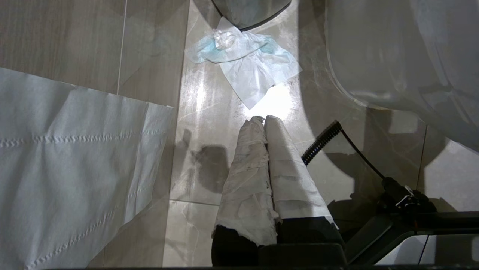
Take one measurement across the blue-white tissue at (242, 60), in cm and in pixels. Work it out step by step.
True size ≈ 13.7 cm
Edge pixels: (227, 79), (264, 35)
Apparent size = sqrt((264 - 227)^2 + (79 - 35)^2) = 57 px
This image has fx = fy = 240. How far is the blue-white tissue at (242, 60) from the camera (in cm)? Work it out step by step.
Distance = focal length * true size / apparent size = 240 * 13.7 / 57 = 57.7 cm
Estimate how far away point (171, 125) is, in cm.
57.3
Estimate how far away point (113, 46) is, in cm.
30.1
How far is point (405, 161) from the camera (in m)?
0.60
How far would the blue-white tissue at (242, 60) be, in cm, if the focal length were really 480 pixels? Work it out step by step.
Distance = focal length * true size / apparent size = 480 * 13.7 / 57 = 115.4 cm
